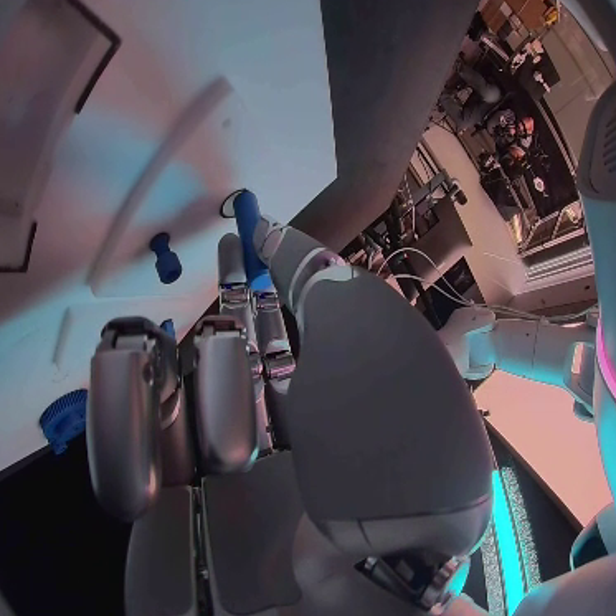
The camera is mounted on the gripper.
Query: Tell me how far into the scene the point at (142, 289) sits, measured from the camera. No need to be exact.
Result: Roughly 13 cm.
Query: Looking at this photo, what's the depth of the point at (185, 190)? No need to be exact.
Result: Roughly 10 cm.
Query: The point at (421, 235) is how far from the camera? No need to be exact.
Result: Roughly 130 cm.
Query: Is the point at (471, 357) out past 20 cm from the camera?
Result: Yes.
